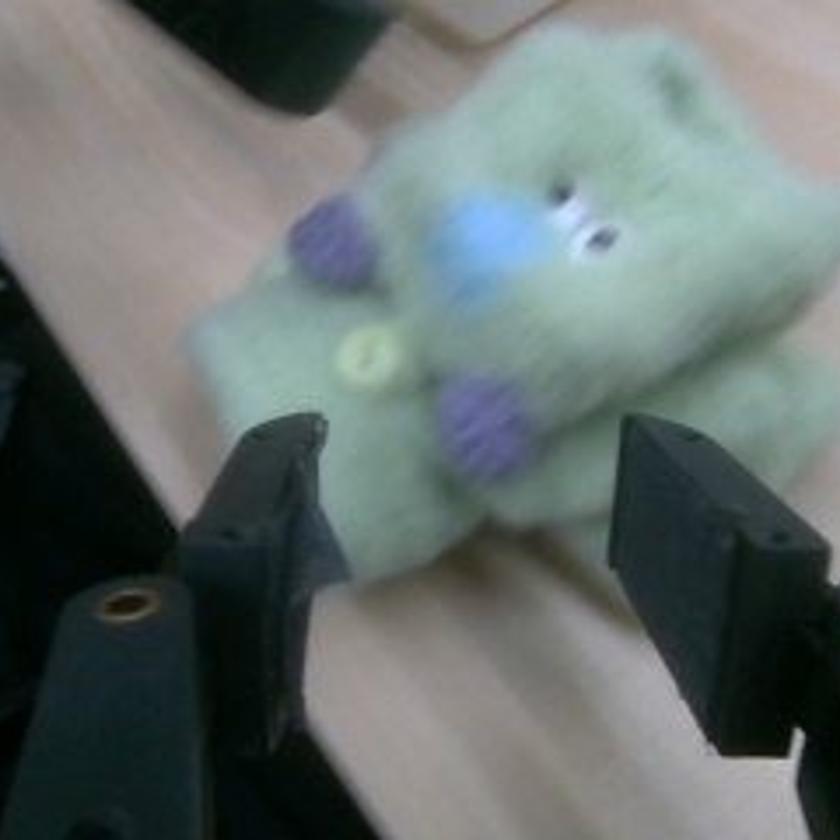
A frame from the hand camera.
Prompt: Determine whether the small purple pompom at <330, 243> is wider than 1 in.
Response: No.

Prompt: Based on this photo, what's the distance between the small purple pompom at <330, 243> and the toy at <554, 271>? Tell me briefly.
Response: Straight line: 1.4 in.

